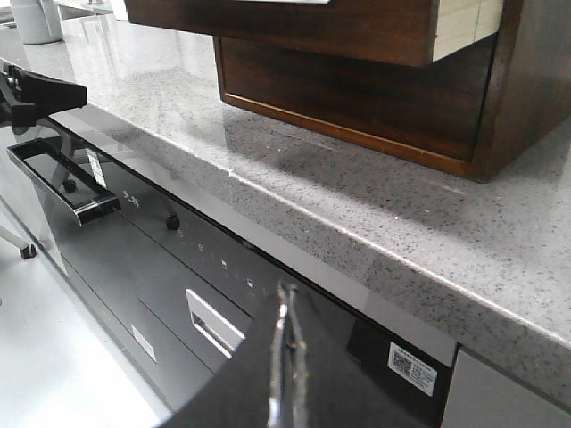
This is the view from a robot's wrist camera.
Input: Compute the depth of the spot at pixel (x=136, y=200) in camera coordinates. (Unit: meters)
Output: It's 0.670 m away.
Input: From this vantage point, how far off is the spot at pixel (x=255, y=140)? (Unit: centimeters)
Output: The depth is 45.9 cm.
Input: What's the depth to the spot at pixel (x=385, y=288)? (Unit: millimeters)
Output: Its depth is about 296 mm.
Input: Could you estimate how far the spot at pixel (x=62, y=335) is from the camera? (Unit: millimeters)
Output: About 1426 mm from the camera.
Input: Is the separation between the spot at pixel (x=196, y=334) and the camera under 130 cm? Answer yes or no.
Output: yes
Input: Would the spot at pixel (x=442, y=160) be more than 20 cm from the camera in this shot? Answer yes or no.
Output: yes
